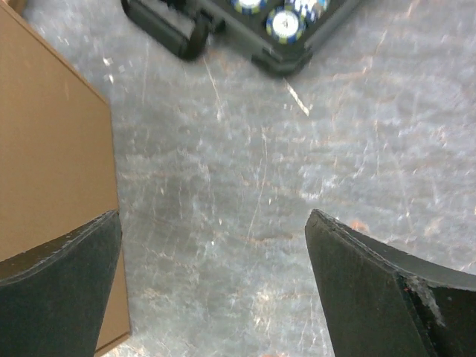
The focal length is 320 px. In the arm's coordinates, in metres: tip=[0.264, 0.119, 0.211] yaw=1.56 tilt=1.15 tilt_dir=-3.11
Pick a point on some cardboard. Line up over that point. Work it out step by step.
Cardboard: pixel (8, 167)
Where the gripper would land: (229, 243)
Gap right in the image ≈ -0.138 m
Gap up in the image ≈ 0.039 m
Image right, in the arm's axes = (cos(yaw), sin(yaw)) = (cos(1.56), sin(1.56)) = (0.011, 1.000)
Image up, in the arm's axes = (-sin(yaw), cos(yaw)) = (-1.000, 0.011)
Move = gap right × image right + gap up × image up = -0.138 × (0.011, 1.000) + 0.039 × (-1.000, 0.011) = (-0.041, -0.138) m
Goal = tip + move = (0.264, 0.119) + (-0.041, -0.138) = (0.223, -0.019) m
Distance to move = √((-0.041)² + (-0.138)²) = 0.144 m
Lined up before the move (within 0.02 m)? 0.144 ≥ 0.02, so no
